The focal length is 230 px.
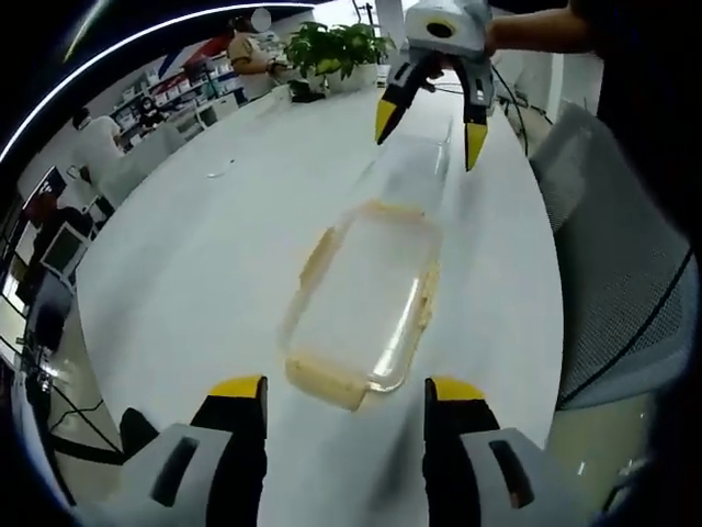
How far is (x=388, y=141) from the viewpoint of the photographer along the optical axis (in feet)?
1.21

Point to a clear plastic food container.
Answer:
(368, 296)

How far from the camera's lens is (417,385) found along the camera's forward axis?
15.3cm

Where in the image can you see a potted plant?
[329,49]

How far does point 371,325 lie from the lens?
0.18 meters

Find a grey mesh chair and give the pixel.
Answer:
(614, 264)

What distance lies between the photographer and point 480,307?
178 mm

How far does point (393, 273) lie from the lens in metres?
0.21

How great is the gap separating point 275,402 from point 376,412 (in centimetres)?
7.9

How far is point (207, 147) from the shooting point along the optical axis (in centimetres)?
55.7

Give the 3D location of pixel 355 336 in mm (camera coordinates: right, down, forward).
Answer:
(6, 52, 182)

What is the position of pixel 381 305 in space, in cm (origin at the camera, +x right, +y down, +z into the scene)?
(2.8, 2.9, 19.4)

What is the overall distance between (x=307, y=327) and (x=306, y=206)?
0.16m

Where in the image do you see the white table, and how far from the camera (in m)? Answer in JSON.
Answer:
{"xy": [197, 275], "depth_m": 0.246}

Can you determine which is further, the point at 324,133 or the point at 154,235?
the point at 324,133

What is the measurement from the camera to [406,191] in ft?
0.91

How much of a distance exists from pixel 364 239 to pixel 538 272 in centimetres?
19.5

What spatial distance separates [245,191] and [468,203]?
0.33 metres

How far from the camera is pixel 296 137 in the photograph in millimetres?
434

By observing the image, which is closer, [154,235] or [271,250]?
[271,250]
